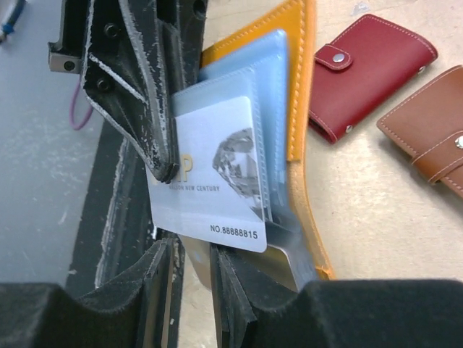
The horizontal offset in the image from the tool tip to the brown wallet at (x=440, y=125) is 178 mm to the right.
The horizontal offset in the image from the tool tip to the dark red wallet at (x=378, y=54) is 159 mm to the right.
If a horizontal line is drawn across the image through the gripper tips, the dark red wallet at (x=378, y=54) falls above it.
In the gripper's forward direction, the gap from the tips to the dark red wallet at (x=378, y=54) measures 178 mm.
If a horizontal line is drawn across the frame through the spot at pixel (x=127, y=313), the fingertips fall above it.
